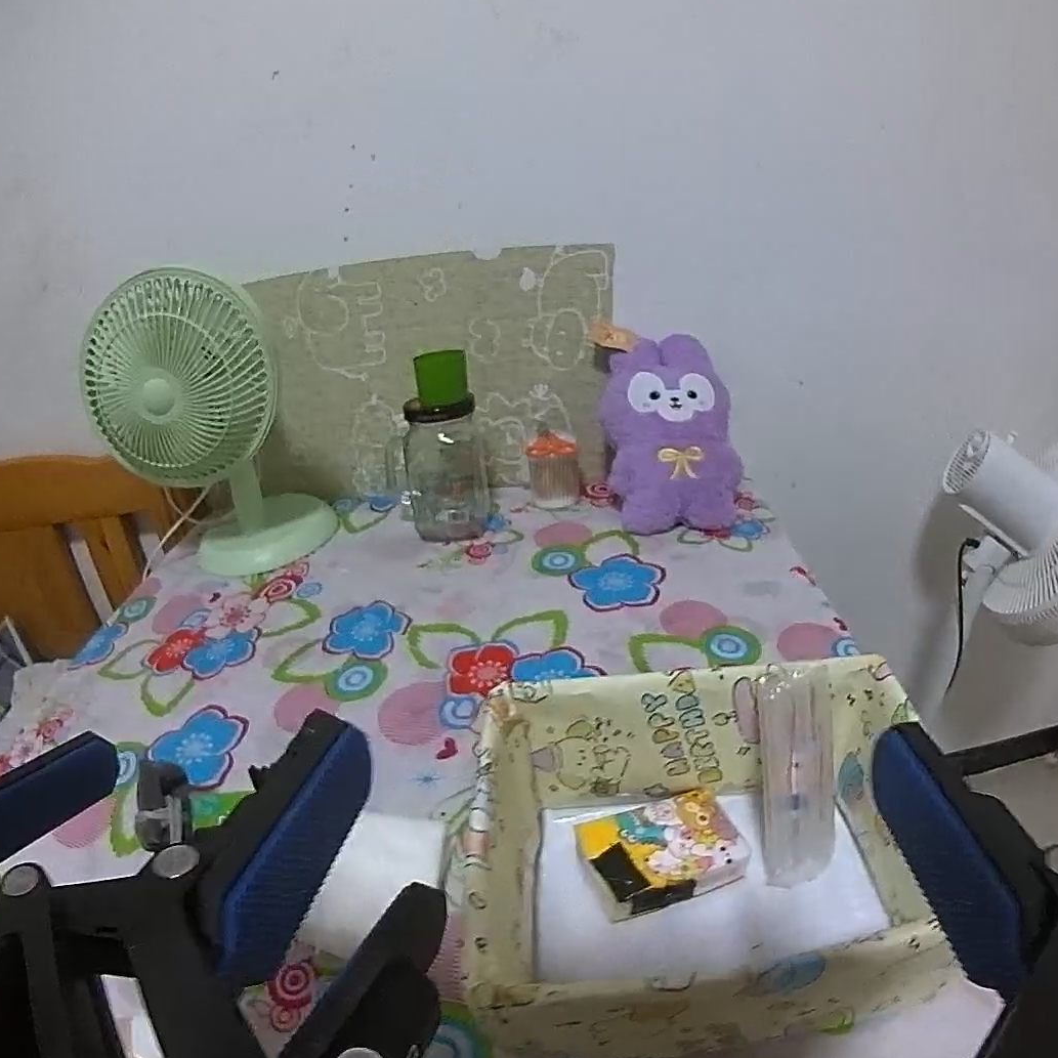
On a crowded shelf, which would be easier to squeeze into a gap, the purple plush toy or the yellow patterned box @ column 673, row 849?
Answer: the yellow patterned box
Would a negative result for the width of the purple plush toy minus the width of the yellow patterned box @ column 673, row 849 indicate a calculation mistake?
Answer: yes
